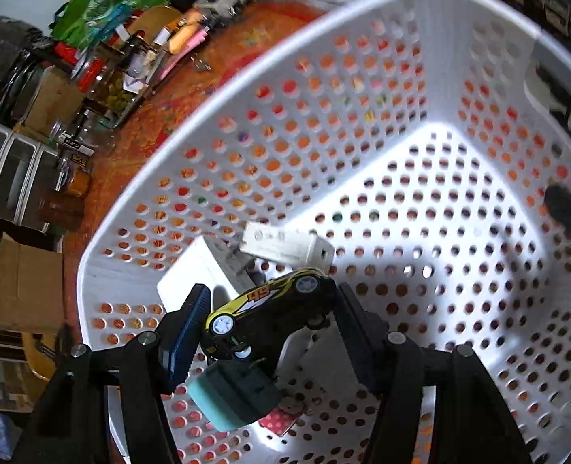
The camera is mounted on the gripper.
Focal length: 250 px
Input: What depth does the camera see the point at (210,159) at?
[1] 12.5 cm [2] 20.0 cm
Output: 1
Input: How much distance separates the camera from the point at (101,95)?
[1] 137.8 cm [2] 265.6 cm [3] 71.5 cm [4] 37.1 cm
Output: 4
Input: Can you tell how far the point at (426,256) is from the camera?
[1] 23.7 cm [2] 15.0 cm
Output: 2
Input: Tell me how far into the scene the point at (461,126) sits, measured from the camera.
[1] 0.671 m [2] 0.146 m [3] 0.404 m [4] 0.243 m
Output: 2
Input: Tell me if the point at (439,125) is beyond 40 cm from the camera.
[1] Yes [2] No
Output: 2
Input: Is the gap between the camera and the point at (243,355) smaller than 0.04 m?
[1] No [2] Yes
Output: 1
